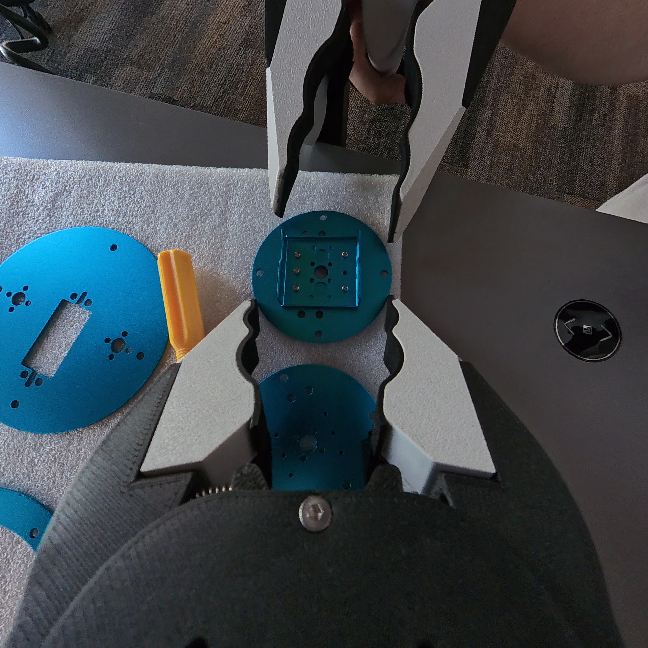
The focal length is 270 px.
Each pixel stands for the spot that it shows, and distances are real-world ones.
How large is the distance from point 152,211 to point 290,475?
17.7cm

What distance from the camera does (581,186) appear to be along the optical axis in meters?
0.952

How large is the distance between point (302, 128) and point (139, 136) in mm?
129

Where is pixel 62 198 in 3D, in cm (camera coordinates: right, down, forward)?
(-16.8, -8.1, 17.5)

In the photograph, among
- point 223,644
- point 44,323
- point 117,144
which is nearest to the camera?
point 223,644

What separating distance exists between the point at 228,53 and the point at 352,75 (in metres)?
1.391

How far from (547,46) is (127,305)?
0.332 meters

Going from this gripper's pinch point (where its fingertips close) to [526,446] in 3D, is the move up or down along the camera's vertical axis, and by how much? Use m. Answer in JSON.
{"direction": "down", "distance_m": 0.044}

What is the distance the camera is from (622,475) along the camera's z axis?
0.136m

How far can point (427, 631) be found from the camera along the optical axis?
38 mm

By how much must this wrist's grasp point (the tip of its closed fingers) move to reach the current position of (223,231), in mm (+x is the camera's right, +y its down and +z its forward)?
(-61, -43, 15)

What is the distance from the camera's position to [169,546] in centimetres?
4.6

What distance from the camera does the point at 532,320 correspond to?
0.153 meters

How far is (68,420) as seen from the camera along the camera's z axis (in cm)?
14.5

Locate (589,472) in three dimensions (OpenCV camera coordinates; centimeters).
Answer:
(13.3, 7.5, 13.7)

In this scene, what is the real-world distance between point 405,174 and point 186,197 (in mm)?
134

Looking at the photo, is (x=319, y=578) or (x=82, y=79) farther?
(x=82, y=79)

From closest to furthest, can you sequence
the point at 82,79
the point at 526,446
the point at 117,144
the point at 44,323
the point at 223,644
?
the point at 223,644 → the point at 526,446 → the point at 44,323 → the point at 117,144 → the point at 82,79

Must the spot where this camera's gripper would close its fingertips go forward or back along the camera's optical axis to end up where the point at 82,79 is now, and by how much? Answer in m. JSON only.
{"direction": "forward", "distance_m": 0.946}

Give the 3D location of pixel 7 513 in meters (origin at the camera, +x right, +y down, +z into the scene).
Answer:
(-0.158, 0.095, 0.136)

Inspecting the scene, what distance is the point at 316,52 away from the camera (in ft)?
0.406

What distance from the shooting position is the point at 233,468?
6.9 centimetres

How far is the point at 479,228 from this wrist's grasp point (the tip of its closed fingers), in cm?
10.6

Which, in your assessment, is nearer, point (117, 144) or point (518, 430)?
point (518, 430)

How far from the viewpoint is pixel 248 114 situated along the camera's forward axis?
41.31 inches

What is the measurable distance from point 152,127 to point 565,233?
27.8cm

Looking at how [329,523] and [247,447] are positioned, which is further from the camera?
[247,447]
